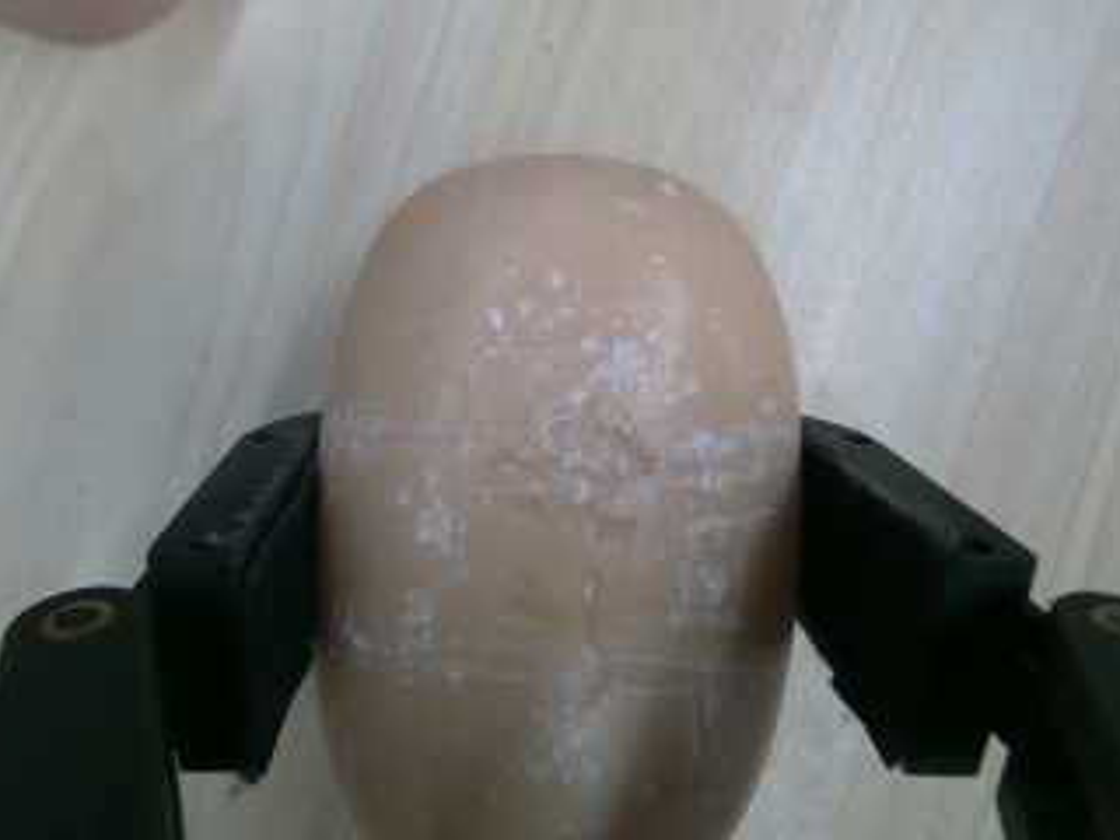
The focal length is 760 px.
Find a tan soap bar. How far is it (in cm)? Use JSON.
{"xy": [558, 446], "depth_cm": 7.4}
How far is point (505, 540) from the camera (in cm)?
7.3
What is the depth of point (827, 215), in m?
0.124
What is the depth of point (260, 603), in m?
0.070
